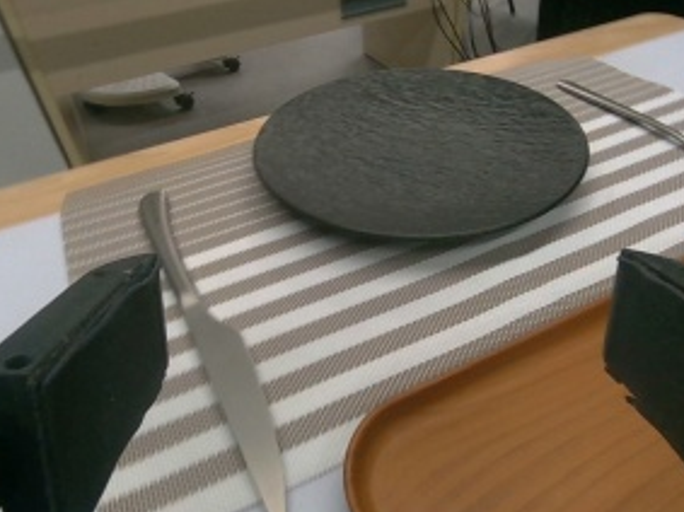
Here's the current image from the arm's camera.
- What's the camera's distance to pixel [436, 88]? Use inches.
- approx. 15.7 inches
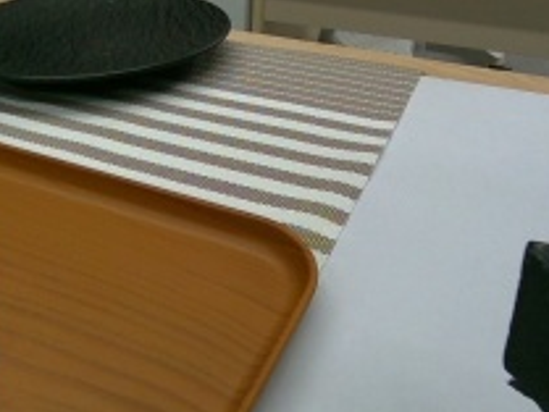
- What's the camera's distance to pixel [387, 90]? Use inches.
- approx. 15.2 inches
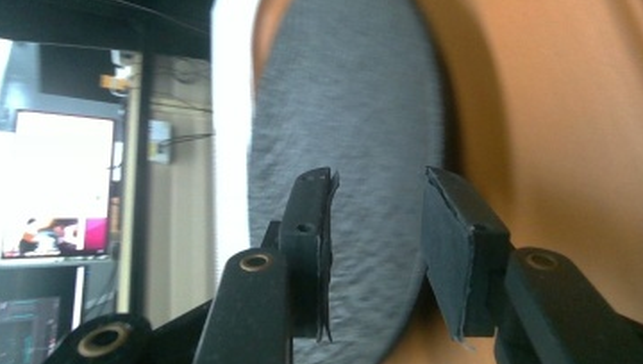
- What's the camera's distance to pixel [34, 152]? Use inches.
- approx. 64.5 inches
